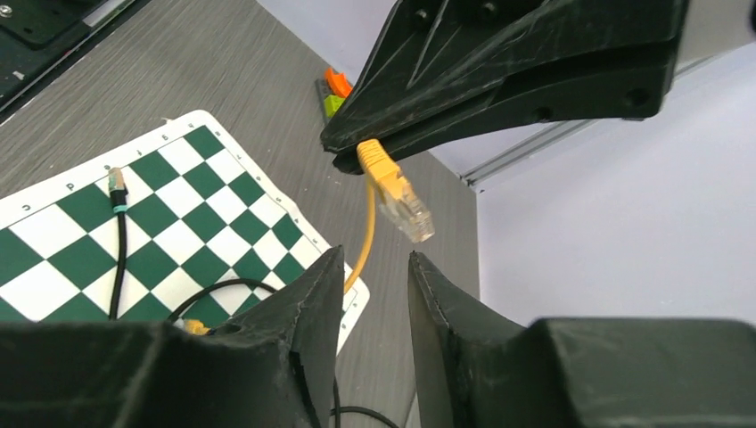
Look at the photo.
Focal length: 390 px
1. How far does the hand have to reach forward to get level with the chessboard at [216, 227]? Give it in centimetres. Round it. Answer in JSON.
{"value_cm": 18}
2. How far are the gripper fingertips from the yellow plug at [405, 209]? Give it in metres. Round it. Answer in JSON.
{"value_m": 0.04}
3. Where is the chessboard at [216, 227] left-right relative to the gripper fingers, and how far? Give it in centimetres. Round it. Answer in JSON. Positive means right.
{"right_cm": -18}
